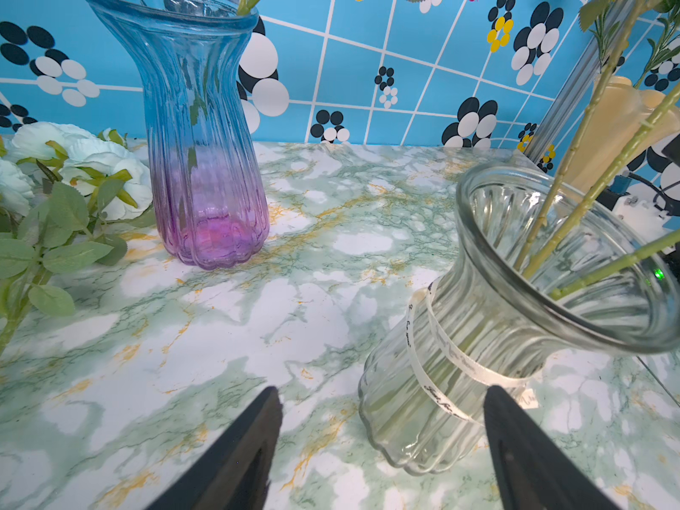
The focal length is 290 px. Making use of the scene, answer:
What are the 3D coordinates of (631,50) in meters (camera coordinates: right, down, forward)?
(0.612, -0.403, 0.500)

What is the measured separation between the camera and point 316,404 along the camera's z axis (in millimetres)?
261

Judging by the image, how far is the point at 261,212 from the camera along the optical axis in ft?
1.079

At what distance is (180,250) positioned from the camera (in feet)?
1.011

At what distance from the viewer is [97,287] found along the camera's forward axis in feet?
1.002

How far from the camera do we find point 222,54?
0.202m

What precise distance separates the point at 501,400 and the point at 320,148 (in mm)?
511

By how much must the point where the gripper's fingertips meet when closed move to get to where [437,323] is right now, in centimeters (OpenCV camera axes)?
(4.2, -1.0, 5.7)

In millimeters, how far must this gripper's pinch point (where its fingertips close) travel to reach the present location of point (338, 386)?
188

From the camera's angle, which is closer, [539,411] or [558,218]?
[558,218]

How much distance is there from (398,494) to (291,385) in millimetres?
117

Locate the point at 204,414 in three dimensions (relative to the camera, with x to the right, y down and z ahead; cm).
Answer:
(-10.4, 11.7, 24.7)

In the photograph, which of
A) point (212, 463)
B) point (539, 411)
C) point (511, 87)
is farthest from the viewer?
point (511, 87)

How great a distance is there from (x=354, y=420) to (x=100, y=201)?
32.0cm

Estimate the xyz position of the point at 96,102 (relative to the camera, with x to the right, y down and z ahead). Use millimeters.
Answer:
(-317, -190, 414)

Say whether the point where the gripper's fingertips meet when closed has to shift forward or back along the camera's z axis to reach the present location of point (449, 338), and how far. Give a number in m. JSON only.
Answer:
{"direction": "forward", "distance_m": 0.051}

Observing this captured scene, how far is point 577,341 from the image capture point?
0.093m

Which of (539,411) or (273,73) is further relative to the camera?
(273,73)

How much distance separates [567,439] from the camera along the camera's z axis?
265 millimetres

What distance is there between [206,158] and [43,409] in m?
0.205

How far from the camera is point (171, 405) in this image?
0.818 ft

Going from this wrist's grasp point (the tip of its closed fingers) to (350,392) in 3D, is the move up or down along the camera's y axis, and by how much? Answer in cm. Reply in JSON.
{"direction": "down", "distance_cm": 7.3}

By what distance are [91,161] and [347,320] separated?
297 millimetres

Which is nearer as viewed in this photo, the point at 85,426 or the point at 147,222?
the point at 85,426

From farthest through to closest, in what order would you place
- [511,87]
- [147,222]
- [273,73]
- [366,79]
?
1. [511,87]
2. [366,79]
3. [273,73]
4. [147,222]

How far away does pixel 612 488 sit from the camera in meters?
0.243

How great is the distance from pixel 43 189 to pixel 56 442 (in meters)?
0.251
